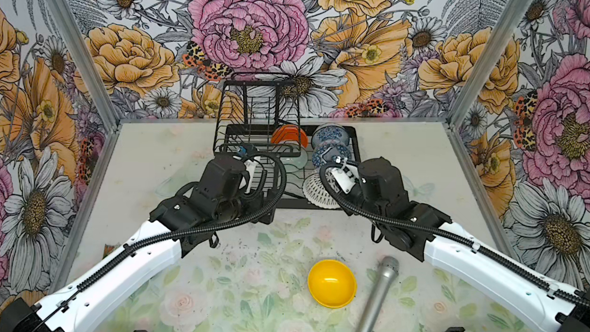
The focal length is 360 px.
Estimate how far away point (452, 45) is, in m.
1.064
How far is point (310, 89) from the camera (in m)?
1.180
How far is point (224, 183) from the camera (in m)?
0.582
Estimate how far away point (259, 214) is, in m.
0.694
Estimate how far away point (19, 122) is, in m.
0.809
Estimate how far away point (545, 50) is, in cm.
87.4
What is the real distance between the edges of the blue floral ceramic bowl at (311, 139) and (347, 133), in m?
0.114
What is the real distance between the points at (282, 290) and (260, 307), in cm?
6.9
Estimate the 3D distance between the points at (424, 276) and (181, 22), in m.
0.928
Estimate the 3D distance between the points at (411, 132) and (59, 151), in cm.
108.9
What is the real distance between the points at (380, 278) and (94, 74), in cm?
100.0
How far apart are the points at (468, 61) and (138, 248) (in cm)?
108.4
